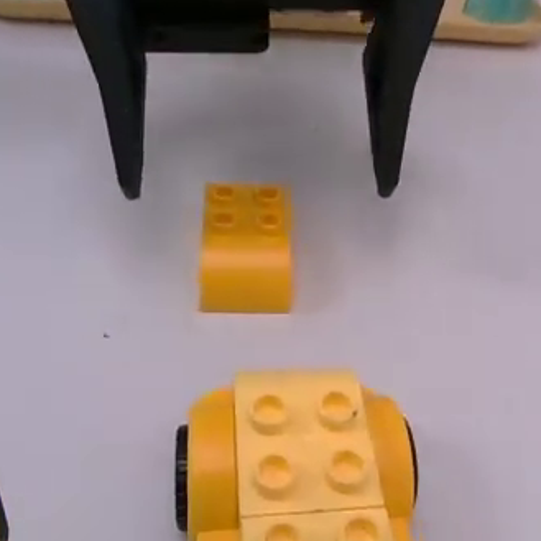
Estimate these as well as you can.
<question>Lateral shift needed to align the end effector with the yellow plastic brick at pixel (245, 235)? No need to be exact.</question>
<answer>3 centimeters to the left.</answer>
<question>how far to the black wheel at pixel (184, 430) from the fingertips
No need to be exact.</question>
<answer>8 centimeters.</answer>
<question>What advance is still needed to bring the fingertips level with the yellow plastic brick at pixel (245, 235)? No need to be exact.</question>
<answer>14 centimeters.</answer>
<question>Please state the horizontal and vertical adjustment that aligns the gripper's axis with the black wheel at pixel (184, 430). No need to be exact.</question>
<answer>3 centimeters to the left; 4 centimeters down.</answer>
